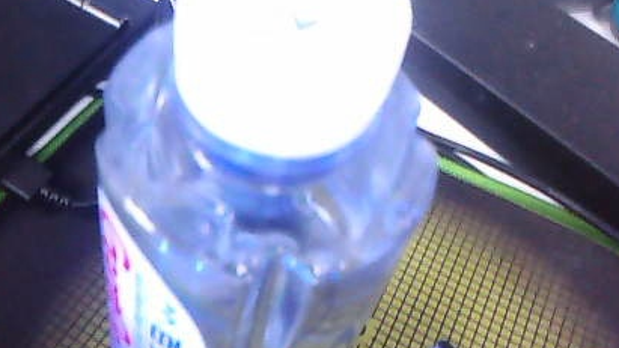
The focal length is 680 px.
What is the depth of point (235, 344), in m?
0.11
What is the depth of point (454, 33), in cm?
31.4
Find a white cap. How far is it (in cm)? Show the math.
Location: (292, 17)
Endpoints: (175, 16), (399, 60)
Span in the image = √((399 - 175)² + (60 - 16)²) = 228 px
Physical span ≈ 3.0 cm
Distance from the camera = focal length · physical span / span in the image = 680 · 3.0 / 228 = 8.9 cm
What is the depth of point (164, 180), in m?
0.10
